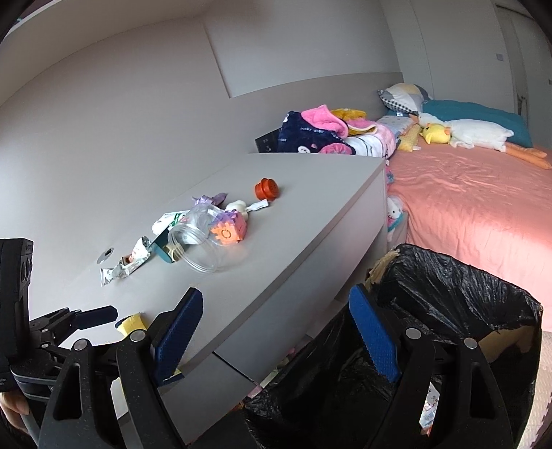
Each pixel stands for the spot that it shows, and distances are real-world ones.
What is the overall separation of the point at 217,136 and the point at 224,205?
1.114 feet

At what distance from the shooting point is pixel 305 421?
0.260 meters

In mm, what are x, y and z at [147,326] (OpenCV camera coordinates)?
(-176, 137, 243)

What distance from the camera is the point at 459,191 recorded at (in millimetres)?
693

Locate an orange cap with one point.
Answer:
(267, 188)

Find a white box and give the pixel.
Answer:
(430, 404)

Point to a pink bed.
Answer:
(493, 205)

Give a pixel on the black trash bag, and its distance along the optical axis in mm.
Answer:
(457, 295), 263 mm

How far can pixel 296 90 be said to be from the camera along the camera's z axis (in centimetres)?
87.0

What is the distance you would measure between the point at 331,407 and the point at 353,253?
0.315 meters

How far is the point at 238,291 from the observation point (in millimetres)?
260

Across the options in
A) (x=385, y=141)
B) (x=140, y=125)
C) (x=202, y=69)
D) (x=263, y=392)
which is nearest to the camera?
(x=263, y=392)

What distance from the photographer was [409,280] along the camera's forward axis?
344 mm

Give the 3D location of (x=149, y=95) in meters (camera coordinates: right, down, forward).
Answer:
(-0.362, -0.371, 0.482)

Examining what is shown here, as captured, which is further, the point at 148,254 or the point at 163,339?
the point at 148,254

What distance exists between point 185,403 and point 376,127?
3.689 feet

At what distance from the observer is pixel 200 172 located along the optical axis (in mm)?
672

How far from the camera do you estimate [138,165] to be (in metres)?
0.524

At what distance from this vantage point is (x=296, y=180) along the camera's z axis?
1.528 ft

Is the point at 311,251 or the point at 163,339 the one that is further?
the point at 311,251

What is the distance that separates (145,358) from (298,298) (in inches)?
10.40
